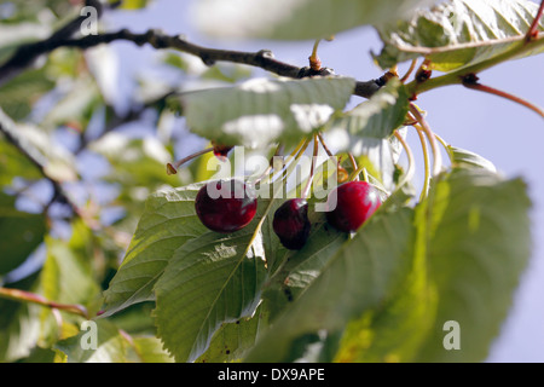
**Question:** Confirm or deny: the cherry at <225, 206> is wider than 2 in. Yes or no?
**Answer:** no

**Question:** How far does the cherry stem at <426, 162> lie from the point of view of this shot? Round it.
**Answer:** Maybe 31 cm.

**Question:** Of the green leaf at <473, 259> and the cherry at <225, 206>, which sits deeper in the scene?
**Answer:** That's the cherry.

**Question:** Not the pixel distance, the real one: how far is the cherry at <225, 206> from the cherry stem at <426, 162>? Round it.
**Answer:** About 8 cm apart.

